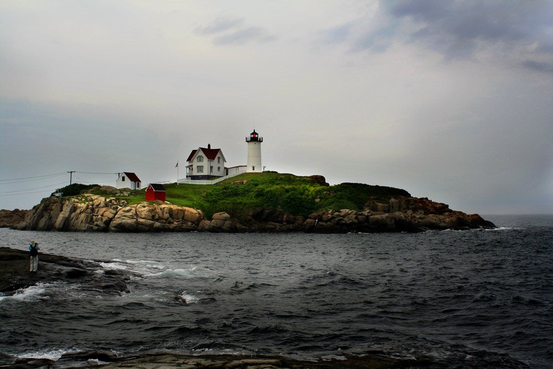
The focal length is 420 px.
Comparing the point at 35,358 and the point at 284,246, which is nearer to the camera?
the point at 35,358

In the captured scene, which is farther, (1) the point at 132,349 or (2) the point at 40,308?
(2) the point at 40,308

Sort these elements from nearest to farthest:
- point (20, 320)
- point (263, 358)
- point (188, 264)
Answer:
point (263, 358), point (20, 320), point (188, 264)

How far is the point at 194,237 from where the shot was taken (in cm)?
6506

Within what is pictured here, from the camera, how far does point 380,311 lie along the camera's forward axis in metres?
20.4

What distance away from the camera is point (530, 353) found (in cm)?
1496

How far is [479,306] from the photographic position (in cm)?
2141

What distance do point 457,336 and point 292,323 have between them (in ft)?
22.0

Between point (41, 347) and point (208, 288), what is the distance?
11.9 metres

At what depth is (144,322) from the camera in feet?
59.2

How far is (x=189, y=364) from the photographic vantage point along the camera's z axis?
40.3ft

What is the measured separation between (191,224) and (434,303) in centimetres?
6181

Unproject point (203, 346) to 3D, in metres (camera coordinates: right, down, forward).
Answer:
(-2.60, 5.75, 14.91)

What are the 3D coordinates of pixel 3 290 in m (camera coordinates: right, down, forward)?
(-13.97, 5.43, 21.52)

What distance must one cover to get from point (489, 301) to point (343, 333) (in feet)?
33.6

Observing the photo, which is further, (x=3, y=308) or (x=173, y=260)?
(x=173, y=260)

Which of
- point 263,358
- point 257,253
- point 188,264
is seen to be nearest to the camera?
point 263,358

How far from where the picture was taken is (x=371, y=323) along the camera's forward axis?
18.4 metres

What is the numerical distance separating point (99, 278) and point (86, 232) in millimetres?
52688

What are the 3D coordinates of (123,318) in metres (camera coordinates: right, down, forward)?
(-6.80, 5.93, 18.62)

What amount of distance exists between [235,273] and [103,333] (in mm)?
16088

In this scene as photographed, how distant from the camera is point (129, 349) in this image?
47.7 feet

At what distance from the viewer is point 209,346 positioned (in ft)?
48.9
